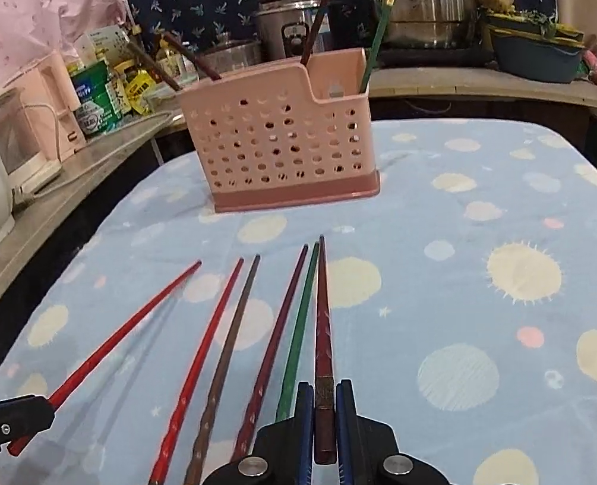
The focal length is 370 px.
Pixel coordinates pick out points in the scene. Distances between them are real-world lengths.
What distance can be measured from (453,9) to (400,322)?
0.823 meters

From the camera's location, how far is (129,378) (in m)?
0.246

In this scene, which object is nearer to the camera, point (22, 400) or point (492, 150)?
point (22, 400)

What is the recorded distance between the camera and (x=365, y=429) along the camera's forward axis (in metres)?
0.086

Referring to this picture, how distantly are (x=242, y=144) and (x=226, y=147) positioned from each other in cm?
1.9

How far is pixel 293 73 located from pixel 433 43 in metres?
0.645

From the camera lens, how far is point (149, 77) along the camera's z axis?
99.4 cm

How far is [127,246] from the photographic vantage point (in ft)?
1.356

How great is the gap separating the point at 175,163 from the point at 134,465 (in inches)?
20.83

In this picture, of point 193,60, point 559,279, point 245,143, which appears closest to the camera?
point 559,279

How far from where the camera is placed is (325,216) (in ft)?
1.170

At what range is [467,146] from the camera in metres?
0.439

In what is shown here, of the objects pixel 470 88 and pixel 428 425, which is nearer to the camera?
pixel 428 425

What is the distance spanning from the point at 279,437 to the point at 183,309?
228 mm

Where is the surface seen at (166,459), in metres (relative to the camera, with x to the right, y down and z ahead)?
(-0.083, 0.126, 0.184)

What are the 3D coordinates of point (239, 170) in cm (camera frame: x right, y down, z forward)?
(-6.3, -7.7, 38.3)

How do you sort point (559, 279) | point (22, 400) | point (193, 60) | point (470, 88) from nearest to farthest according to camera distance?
point (22, 400)
point (559, 279)
point (193, 60)
point (470, 88)

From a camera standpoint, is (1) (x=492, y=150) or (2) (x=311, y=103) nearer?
(2) (x=311, y=103)

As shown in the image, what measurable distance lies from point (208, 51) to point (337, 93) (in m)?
0.708

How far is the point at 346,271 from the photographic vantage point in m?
0.286

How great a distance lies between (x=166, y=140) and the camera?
80.4 cm

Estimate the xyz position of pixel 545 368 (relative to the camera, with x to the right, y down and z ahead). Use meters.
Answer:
(0.148, 0.071, 0.175)

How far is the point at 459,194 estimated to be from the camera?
34.4 centimetres
